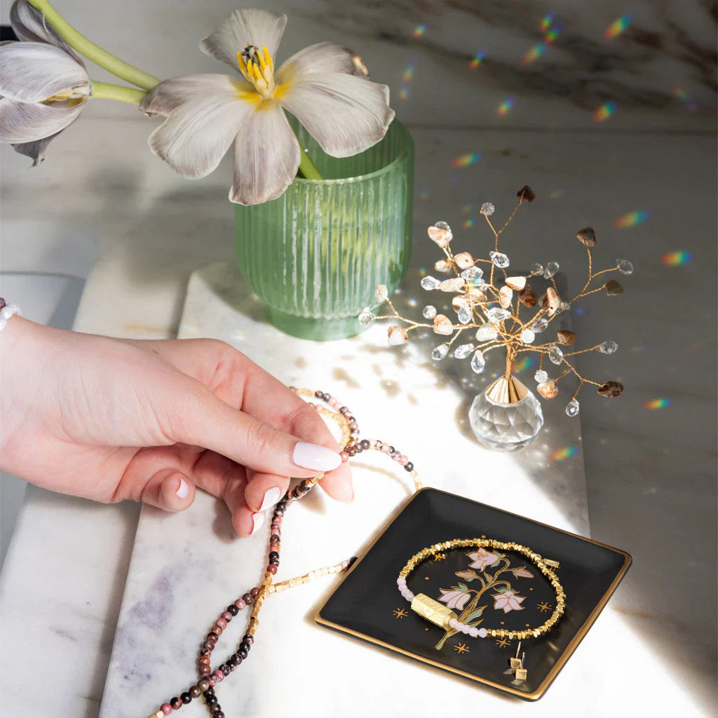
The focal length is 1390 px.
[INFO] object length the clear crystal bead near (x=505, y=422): 3.7 cm
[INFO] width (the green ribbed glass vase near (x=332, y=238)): 7.8 cm
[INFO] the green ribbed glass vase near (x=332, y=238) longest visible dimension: 12.2 cm
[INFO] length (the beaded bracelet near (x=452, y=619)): 7.5 cm
